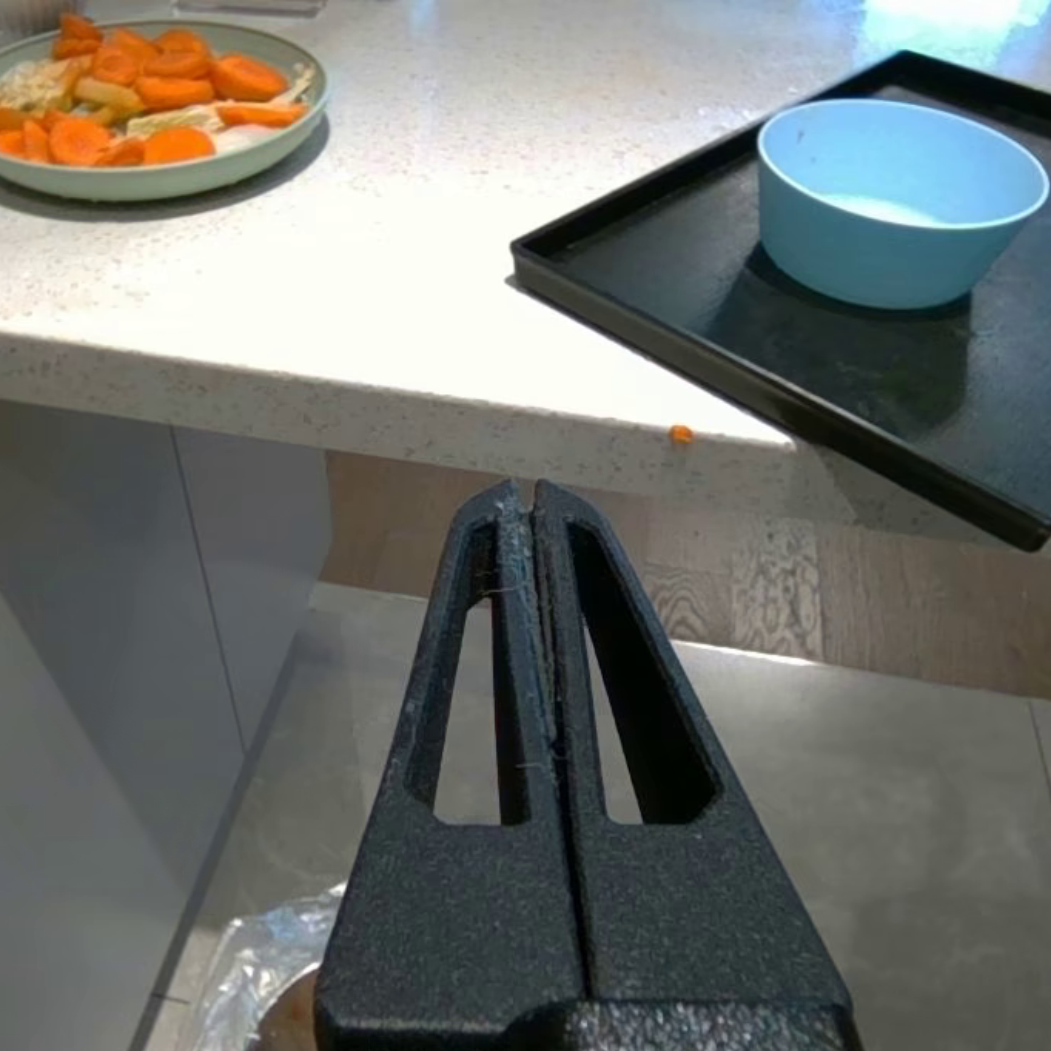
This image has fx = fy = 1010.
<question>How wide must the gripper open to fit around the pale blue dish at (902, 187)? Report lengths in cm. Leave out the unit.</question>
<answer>10.0</answer>
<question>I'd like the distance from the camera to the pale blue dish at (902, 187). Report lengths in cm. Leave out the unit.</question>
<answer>47.2</answer>
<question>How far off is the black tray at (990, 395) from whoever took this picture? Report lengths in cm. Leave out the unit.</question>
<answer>39.0</answer>
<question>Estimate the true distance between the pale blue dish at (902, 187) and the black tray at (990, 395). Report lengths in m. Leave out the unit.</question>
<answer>0.140</answer>
